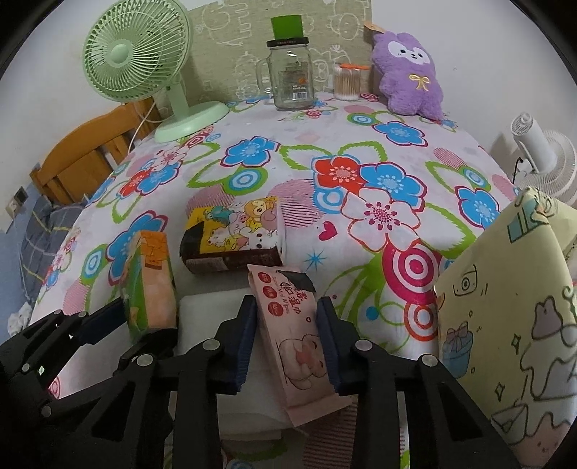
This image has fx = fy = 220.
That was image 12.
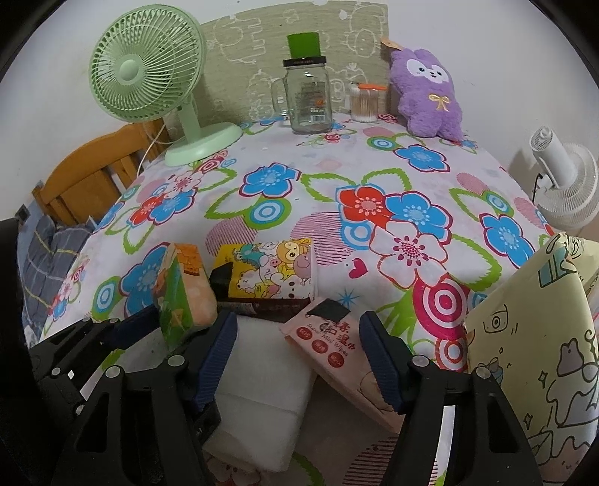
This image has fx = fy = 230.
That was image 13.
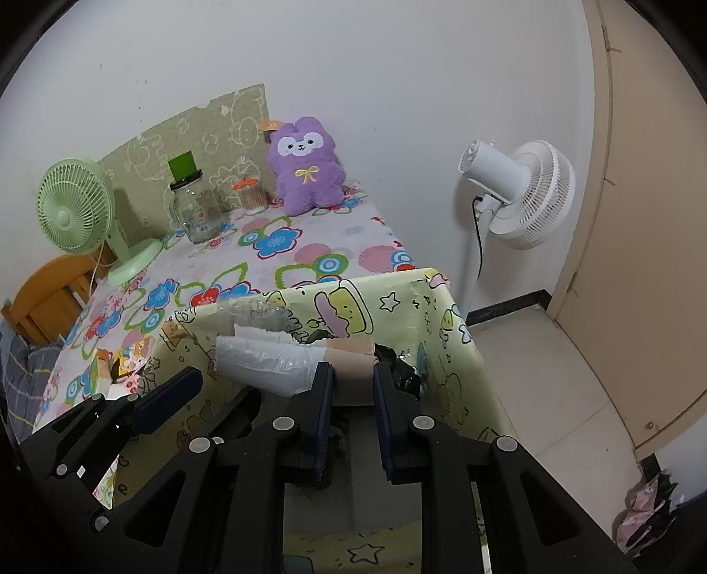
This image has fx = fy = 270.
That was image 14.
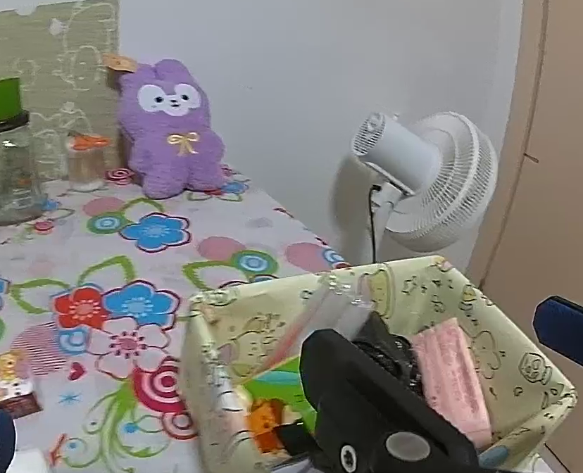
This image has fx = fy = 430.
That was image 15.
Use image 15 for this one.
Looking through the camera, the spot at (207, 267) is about 17.0 inches away.
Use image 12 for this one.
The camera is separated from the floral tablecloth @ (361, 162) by 8.6 inches.
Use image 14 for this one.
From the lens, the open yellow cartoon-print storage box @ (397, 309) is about 7.0 inches away.
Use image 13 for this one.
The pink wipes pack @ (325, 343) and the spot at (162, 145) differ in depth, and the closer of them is the pink wipes pack @ (325, 343).
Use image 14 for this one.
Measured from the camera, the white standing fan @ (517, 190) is 18.9 inches away.
